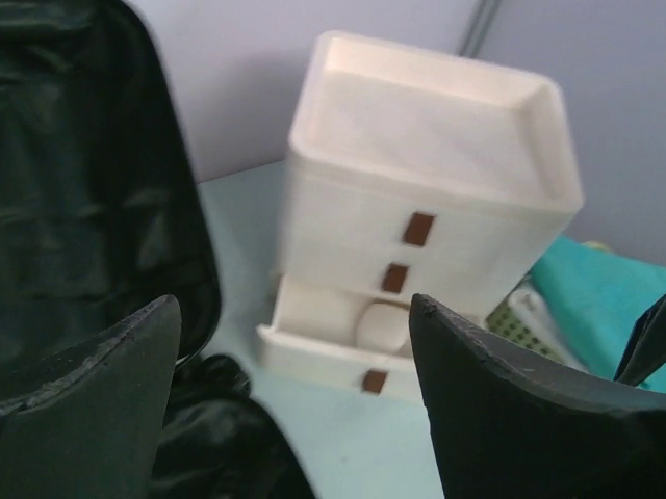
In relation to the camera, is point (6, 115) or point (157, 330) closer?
point (157, 330)

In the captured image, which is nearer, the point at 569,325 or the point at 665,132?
the point at 569,325

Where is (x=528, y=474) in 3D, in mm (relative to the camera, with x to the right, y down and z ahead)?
(32, 37, 76)

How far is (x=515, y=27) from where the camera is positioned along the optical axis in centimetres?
78.1

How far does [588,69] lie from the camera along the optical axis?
0.715 metres

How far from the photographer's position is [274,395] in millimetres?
501

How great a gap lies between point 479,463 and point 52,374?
87 millimetres

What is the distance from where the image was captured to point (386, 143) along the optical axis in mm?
439

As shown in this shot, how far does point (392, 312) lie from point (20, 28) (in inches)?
19.00

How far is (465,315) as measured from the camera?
53.7cm

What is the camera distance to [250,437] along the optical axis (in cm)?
40.3

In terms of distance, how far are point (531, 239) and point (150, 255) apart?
38.7cm

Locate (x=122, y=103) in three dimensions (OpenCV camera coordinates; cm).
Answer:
(-22.0, -15.3, 45.0)

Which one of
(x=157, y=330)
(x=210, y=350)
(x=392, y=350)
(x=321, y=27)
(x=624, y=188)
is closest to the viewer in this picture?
(x=157, y=330)

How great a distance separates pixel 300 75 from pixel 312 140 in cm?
31.9

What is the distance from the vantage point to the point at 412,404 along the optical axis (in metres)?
0.529

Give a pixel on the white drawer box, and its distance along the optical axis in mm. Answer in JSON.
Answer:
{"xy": [435, 135], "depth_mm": 464}

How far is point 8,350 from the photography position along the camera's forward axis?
397 mm
